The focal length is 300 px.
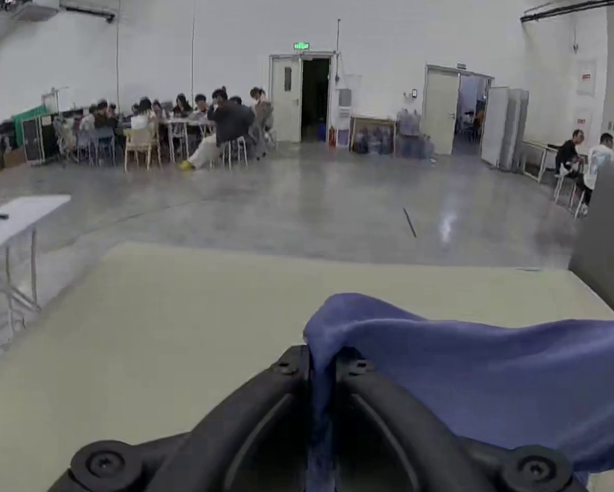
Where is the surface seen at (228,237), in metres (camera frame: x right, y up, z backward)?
(-0.644, 0.067, -2.356)

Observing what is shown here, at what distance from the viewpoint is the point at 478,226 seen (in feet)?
9.036

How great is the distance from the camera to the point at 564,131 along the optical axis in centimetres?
547.5

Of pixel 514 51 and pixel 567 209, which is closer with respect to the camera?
pixel 567 209

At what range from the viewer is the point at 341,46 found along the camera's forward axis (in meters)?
5.516

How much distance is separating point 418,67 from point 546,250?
17.222 ft

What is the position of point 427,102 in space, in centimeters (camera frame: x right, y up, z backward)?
(277.8, 328.8, -588.3)

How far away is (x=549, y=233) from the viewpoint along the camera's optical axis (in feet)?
8.630

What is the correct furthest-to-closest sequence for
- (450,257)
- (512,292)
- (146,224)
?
1. (146,224)
2. (450,257)
3. (512,292)

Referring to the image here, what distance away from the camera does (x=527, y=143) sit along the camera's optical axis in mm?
4951

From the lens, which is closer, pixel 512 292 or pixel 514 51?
pixel 512 292

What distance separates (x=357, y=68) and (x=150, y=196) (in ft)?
16.864

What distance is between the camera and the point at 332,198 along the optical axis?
3364mm

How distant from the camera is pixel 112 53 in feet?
18.778

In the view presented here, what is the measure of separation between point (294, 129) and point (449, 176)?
3.728m

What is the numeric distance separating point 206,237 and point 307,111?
538.8 centimetres

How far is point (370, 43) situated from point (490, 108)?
3.160 meters

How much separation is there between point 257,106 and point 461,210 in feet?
12.181

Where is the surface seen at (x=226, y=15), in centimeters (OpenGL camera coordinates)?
(-198.4, 528.1, -530.8)

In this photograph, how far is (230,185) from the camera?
12.095 feet

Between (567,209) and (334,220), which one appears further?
(567,209)

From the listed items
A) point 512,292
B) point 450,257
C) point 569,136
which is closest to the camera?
point 512,292

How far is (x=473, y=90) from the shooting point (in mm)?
6187
